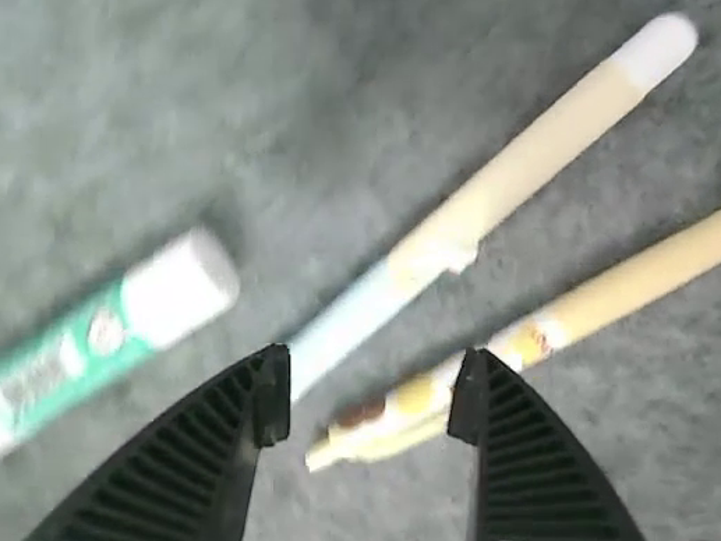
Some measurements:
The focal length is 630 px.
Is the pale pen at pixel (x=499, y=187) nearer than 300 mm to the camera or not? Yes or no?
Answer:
Yes.
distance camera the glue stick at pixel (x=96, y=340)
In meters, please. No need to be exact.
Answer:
0.16 m.
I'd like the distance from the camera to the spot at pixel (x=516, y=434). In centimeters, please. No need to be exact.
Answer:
10 cm.
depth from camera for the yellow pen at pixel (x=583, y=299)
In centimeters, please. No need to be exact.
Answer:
16 cm.
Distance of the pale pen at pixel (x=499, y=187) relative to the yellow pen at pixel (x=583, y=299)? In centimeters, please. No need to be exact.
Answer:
4 cm.
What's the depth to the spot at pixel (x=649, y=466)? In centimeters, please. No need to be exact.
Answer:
18 cm.
